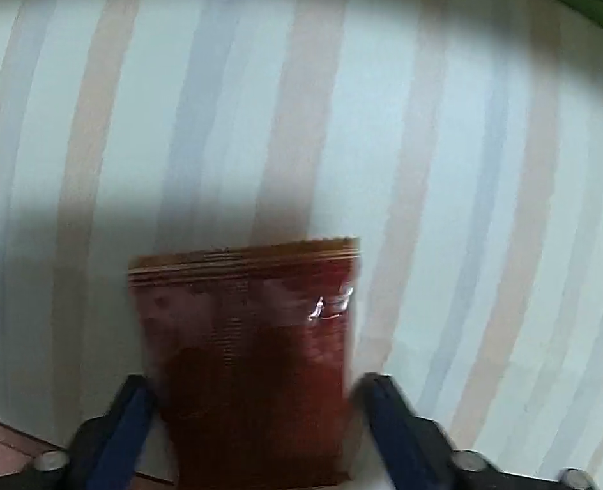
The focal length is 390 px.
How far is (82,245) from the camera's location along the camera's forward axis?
0.12 meters

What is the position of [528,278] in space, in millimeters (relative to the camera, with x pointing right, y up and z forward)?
(79, -10, 121)

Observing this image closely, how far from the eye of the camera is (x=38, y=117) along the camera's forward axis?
0.11 metres

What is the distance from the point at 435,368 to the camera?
123mm

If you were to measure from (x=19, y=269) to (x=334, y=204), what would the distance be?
0.366 ft

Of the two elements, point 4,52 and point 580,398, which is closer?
point 4,52

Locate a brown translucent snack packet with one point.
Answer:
[254,357]

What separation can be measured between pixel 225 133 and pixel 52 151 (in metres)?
0.06

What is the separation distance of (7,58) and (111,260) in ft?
0.29

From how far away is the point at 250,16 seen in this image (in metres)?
0.11

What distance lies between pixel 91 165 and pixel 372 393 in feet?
0.38

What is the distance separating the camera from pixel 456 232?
0.12 m

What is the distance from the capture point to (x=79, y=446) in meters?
0.07

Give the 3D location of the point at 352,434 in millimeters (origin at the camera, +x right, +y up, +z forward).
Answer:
(19, -65, 125)

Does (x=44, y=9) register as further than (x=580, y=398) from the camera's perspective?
No

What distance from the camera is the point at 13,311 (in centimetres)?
11.8

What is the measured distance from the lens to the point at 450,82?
4.44 inches
